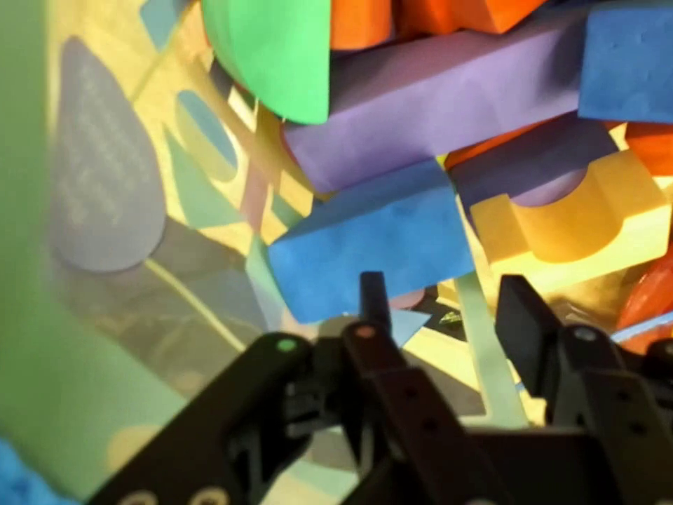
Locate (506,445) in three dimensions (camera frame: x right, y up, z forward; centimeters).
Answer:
(3.0, -3.4, 9.0)

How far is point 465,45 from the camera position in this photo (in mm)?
204

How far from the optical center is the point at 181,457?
85mm

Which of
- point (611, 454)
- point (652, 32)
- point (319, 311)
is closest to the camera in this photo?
point (611, 454)

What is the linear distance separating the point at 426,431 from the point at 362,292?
6.9cm

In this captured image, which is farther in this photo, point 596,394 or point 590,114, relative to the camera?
point 590,114

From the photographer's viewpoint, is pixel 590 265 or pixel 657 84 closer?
pixel 657 84

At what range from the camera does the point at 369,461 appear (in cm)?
10.1

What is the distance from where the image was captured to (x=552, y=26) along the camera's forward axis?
191mm

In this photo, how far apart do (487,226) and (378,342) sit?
13.9 cm

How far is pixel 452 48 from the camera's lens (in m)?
0.206

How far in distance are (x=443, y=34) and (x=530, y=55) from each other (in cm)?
3.7

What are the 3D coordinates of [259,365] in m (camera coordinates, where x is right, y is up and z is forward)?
(-0.016, -0.024, 0.110)

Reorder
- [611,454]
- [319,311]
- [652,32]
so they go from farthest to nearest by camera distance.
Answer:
[319,311], [652,32], [611,454]

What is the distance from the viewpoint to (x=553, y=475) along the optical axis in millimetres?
83

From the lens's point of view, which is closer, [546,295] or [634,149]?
[634,149]

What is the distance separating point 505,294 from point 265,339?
3.21 inches

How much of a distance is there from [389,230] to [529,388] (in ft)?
0.258

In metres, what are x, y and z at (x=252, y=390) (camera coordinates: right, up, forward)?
(-0.016, -0.027, 0.101)

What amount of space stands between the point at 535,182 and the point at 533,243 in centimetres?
3.1

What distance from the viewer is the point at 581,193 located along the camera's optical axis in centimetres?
23.3

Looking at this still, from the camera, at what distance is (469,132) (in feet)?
0.709

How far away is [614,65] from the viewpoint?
173 mm
